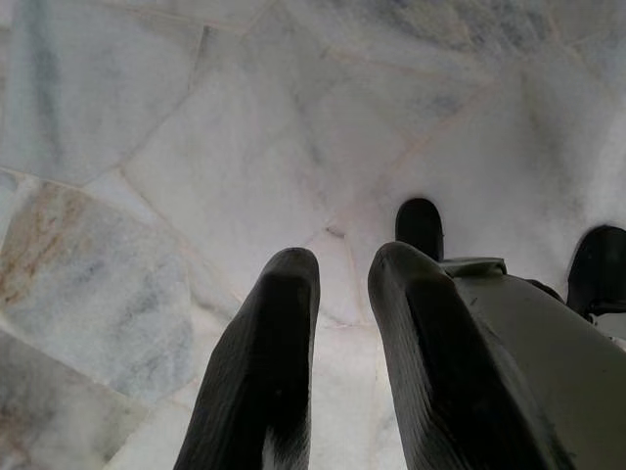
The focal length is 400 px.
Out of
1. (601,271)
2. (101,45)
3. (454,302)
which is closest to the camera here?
(454,302)

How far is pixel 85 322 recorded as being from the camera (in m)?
0.76

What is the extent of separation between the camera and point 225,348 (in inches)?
2.75

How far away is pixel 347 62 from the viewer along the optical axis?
2.138ft

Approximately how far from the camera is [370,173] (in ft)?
2.17

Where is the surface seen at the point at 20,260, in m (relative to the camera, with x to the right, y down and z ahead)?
(-0.566, 0.057, 0.767)

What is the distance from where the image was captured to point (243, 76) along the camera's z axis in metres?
0.68

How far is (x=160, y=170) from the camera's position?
2.314ft

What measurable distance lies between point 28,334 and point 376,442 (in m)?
0.70

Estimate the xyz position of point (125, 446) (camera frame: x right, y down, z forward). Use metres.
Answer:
(-0.370, 0.421, 0.780)

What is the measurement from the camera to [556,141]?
2.024 feet

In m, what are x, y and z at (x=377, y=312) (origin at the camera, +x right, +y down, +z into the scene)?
(0.015, 0.020, 0.096)

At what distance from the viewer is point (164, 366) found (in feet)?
2.44

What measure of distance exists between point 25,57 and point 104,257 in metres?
0.40

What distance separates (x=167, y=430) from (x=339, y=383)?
351mm

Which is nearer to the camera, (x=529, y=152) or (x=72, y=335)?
(x=529, y=152)

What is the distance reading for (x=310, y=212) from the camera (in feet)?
2.22

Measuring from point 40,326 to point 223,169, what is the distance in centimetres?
48.7

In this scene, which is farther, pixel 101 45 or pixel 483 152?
pixel 101 45

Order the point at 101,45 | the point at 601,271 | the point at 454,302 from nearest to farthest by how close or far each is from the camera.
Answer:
the point at 454,302
the point at 601,271
the point at 101,45

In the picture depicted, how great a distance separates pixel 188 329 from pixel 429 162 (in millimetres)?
514

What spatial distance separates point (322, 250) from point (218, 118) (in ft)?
0.93
